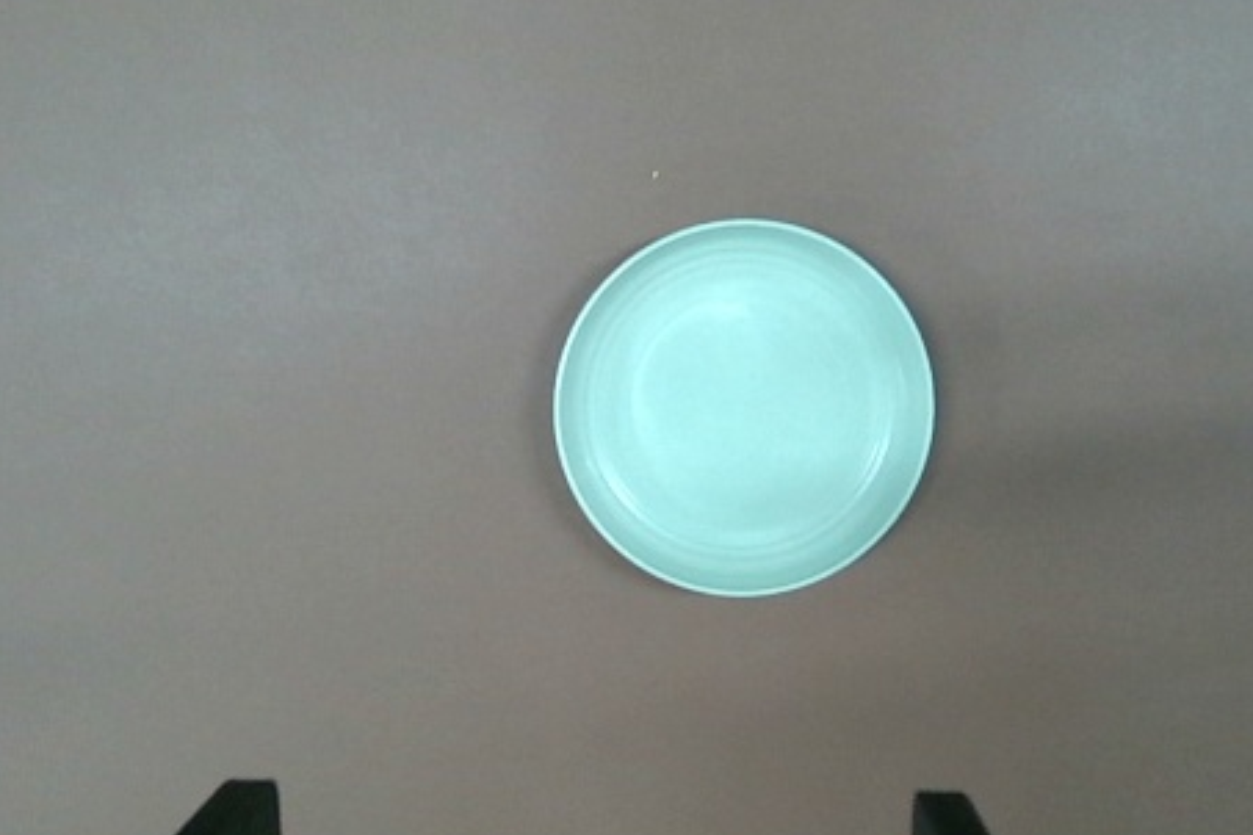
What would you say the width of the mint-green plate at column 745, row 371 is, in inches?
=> For the mint-green plate at column 745, row 371, the width is 7.3 inches.
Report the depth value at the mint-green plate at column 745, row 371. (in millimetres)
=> Seen from the camera, the mint-green plate at column 745, row 371 lies at a depth of 537 millimetres.
